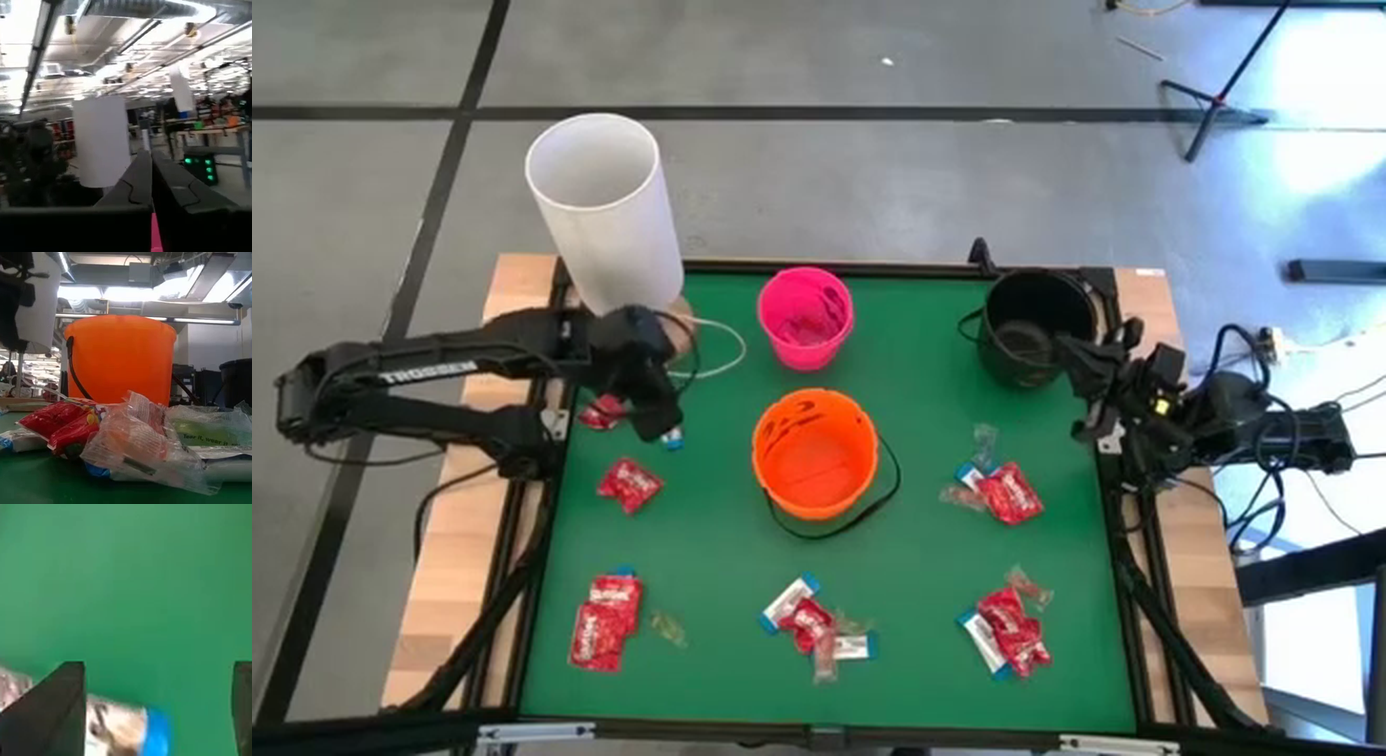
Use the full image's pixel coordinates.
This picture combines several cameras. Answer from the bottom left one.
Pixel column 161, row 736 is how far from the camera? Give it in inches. About 9.0 in.
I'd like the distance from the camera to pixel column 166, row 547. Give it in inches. About 9.5 in.
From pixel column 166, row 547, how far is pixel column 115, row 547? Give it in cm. About 2.3 cm.
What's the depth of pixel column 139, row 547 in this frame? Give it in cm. About 24.0 cm.
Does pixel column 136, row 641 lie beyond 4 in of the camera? Yes.
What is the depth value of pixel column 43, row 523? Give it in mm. About 234 mm.
